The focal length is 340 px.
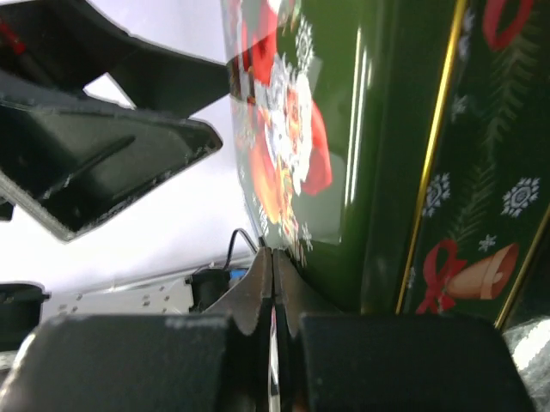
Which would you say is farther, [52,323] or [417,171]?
[417,171]

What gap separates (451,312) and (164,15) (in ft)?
2.027

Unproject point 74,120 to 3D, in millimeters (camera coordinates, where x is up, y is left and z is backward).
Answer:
(37, 84, -137)

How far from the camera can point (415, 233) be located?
3.16 inches

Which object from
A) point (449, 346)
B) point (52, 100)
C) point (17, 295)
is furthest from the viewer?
point (17, 295)

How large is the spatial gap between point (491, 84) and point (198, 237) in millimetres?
861

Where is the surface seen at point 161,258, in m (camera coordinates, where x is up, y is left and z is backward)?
(-0.130, 0.309, -0.891)

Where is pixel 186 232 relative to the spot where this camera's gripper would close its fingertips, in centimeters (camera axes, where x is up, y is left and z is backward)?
(-3.8, 23.2, -71.2)

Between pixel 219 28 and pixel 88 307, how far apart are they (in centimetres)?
49.1

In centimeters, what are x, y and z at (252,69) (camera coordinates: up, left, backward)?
(5.6, 1.1, -13.5)

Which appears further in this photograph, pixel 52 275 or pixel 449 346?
pixel 52 275

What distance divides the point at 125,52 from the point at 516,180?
0.222 m

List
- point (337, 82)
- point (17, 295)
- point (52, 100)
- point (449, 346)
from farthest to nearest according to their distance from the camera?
point (17, 295) > point (52, 100) > point (337, 82) > point (449, 346)

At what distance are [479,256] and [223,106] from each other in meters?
0.646

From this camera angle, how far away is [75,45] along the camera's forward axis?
20.4 cm

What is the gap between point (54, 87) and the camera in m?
0.186

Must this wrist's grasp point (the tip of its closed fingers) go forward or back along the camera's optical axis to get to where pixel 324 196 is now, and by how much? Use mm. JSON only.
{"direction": "back", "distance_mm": 61}

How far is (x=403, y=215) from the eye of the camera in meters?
0.077

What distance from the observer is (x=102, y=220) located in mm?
155

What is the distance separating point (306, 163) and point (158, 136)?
7.7 centimetres

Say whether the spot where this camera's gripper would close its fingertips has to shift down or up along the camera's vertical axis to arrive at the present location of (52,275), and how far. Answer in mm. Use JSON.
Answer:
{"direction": "down", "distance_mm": 145}

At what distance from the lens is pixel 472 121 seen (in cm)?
6.8

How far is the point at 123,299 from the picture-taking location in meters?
0.474

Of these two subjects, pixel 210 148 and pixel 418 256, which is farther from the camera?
pixel 210 148

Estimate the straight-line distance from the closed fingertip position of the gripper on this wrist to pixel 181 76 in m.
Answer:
0.141

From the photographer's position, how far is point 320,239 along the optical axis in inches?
3.75

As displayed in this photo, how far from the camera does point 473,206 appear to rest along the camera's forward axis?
0.081 meters
